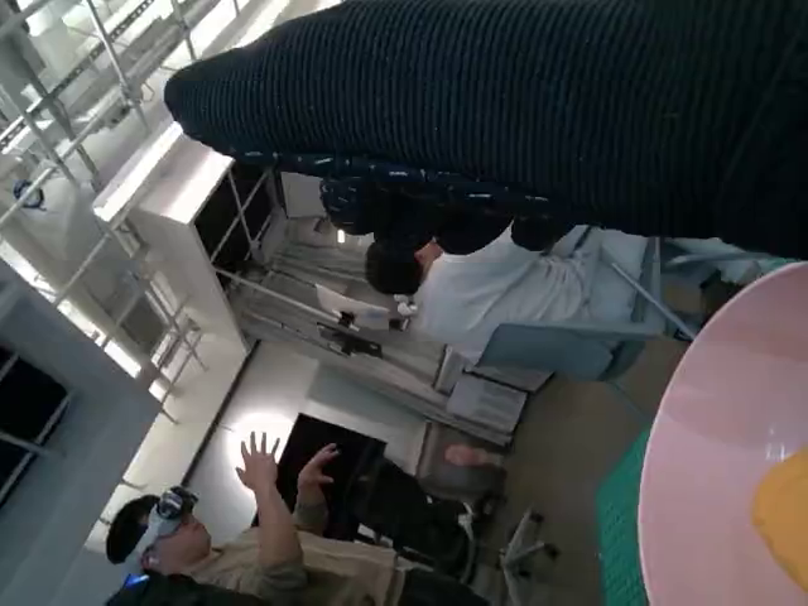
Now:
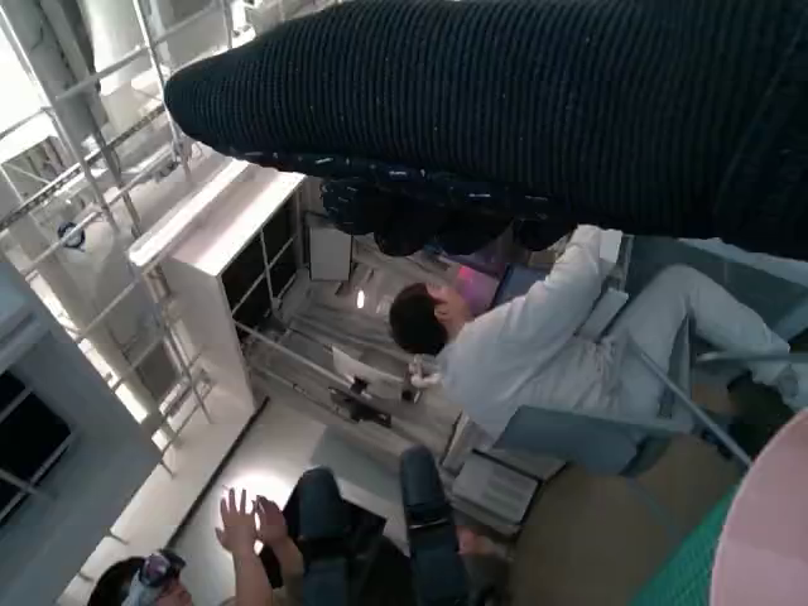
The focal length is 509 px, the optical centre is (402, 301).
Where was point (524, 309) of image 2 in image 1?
hidden
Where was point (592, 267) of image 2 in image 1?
hidden
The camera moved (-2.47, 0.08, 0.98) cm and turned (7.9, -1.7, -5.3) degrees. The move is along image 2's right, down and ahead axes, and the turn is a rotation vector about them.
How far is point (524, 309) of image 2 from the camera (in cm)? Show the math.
Match in image 1: hidden, so can't triangulate
Estimated depth ~ 130.0 cm
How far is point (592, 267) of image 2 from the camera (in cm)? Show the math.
Match in image 1: hidden, so can't triangulate
Estimated depth ~ 124.9 cm
